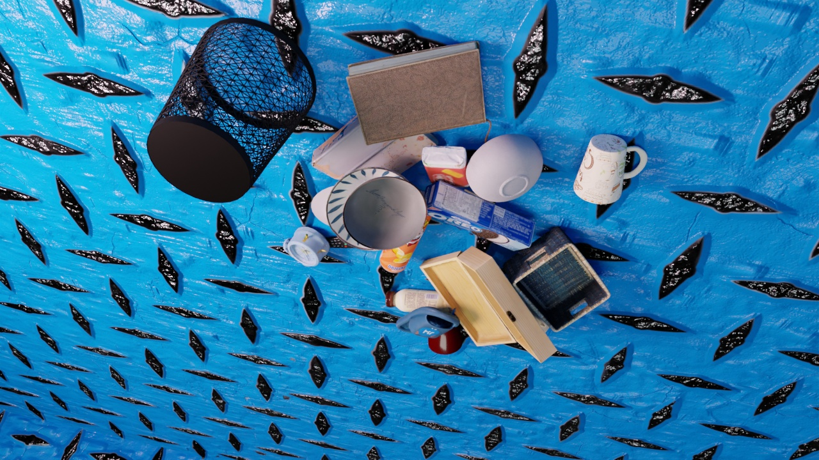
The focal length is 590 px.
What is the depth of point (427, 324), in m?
1.350
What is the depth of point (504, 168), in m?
0.986
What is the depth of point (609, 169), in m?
0.960
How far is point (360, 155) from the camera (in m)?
1.078
